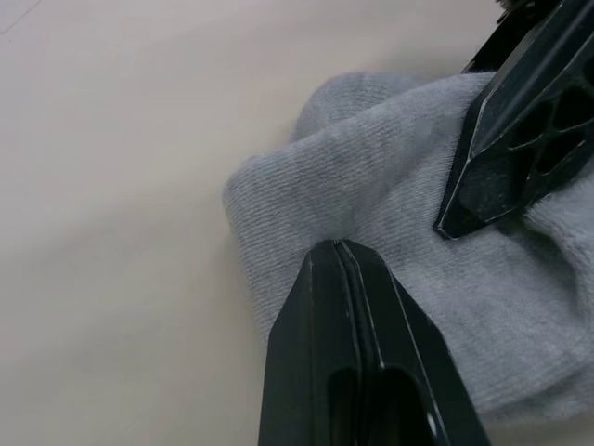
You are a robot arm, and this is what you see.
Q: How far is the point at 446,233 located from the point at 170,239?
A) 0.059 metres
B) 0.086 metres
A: B
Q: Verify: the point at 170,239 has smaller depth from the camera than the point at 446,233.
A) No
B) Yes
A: A
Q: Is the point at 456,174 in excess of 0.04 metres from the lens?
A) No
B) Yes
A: B
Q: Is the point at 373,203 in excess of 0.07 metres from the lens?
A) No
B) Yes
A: B
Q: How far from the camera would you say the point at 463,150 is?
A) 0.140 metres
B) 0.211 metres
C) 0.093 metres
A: C
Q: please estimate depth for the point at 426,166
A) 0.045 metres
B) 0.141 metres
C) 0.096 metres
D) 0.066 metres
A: C
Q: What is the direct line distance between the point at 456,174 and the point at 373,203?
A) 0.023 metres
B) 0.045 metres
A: A
